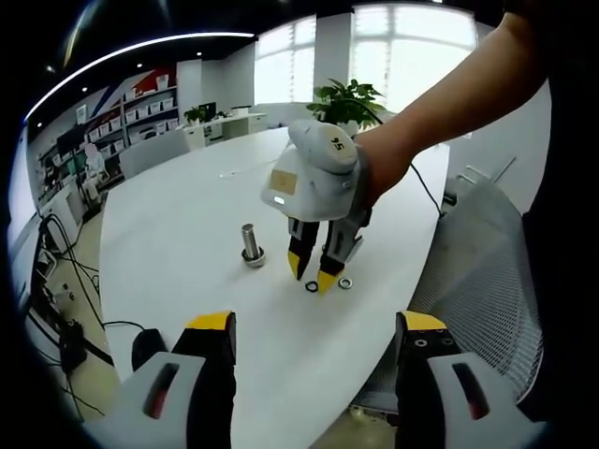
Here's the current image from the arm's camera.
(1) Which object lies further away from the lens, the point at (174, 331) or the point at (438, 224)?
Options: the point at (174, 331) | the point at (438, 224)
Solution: the point at (438, 224)
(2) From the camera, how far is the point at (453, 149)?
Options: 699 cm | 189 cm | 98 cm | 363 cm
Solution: 189 cm
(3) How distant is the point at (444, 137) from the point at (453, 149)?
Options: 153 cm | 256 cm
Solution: 256 cm
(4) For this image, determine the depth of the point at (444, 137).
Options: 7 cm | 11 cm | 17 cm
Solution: 17 cm
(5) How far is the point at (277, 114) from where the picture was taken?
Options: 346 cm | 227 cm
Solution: 346 cm
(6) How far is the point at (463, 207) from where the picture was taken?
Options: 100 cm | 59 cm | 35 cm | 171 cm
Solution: 35 cm
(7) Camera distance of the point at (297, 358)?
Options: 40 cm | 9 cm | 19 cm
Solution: 19 cm
